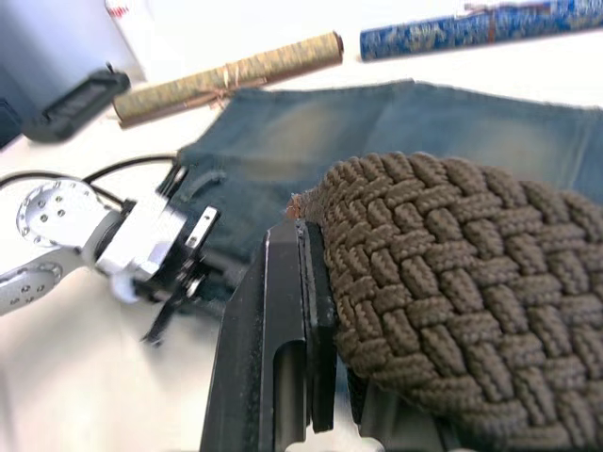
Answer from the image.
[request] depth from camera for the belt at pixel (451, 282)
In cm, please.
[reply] Approximately 5.6 centimetres.
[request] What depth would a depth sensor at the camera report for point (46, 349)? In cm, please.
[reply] Approximately 33.9 centimetres.
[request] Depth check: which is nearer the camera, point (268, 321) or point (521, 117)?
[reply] Point (268, 321).
